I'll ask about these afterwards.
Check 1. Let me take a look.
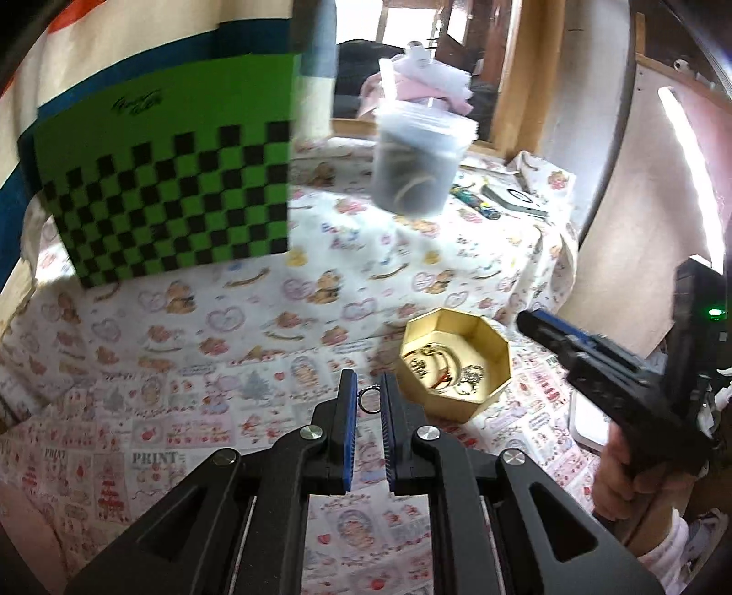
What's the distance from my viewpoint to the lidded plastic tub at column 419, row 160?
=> 21.3 centimetres.
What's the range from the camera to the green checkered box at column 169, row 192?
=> 12.4 centimetres.
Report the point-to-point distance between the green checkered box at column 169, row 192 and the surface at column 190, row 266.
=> 5.7 centimetres.
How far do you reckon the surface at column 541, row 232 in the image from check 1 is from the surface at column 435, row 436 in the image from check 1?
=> 33.4 centimetres.
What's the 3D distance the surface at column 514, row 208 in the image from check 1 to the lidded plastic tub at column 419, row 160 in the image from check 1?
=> 18.2 centimetres.
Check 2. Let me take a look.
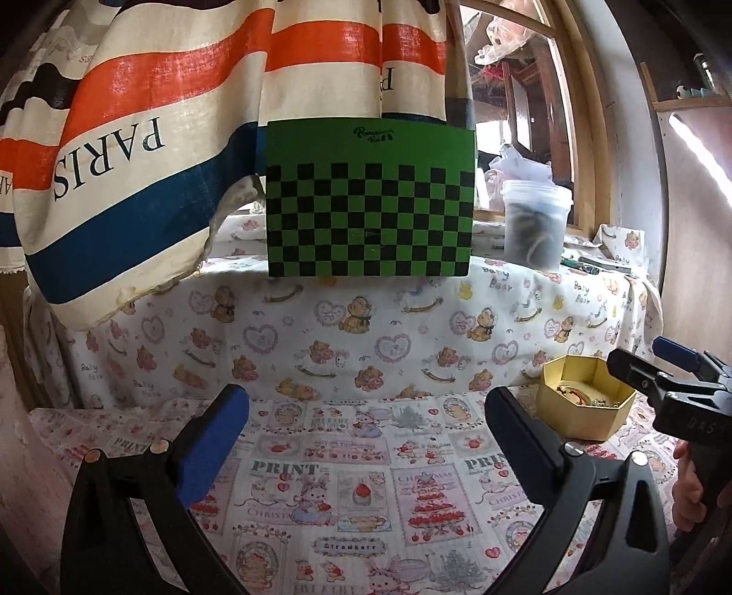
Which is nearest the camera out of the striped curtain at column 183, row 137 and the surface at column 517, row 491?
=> The surface at column 517, row 491.
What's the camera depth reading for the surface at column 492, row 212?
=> 41.2 centimetres.
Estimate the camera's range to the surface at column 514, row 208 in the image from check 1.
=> 31.5 centimetres.
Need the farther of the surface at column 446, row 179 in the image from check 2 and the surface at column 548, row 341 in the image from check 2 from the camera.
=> The surface at column 548, row 341 in the image from check 2.
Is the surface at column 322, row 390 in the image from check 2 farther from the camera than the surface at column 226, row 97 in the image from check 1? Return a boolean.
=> True
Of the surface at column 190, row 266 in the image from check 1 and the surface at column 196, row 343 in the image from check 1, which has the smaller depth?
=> The surface at column 190, row 266 in the image from check 1.
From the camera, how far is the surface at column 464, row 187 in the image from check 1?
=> 34.1 centimetres.
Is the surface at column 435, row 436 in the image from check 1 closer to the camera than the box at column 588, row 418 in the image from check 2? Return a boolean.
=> True
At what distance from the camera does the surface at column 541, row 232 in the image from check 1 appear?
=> 30.2 centimetres.
